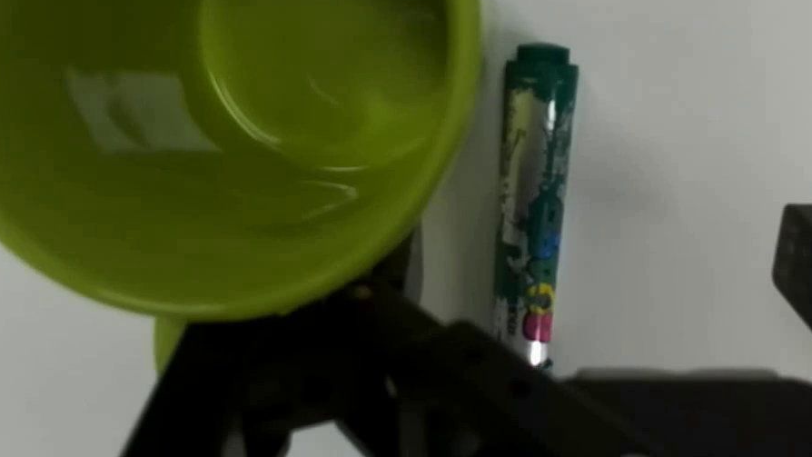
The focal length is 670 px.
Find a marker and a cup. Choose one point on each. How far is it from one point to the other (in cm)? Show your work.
Marker: at (534, 199), depth ≈ 17.6 cm
Cup: at (330, 44), depth ≈ 18.3 cm
Gap across the image ≈ 6.9 cm
Depth gap = 18.3 - 17.6 = 0.7 cm
Distance = √(gap across the image² + depth gap²) = √(6.9² + 0.7²) = 6.9 cm
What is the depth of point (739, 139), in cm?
18.8
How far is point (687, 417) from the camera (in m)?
0.088
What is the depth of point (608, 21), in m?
0.185
